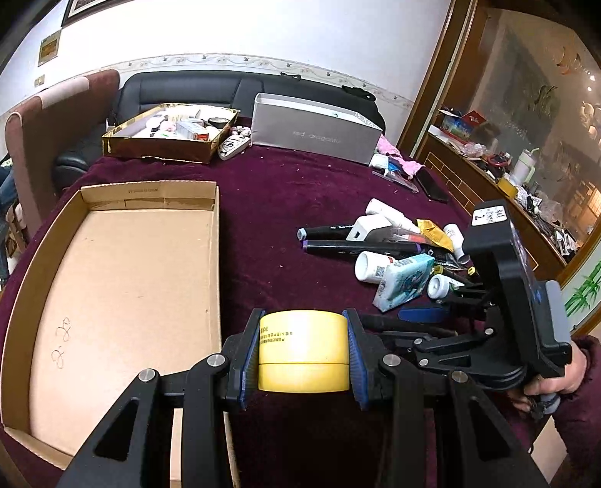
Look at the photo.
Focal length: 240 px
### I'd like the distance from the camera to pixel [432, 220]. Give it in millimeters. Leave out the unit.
441

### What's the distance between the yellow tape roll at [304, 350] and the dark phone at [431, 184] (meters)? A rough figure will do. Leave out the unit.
0.65

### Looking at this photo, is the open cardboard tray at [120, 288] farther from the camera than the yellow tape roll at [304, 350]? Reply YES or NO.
YES.

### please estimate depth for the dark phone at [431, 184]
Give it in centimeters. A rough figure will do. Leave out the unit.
57

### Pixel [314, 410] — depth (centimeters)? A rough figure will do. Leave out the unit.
15

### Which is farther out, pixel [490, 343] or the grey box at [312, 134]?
grey box at [312, 134]

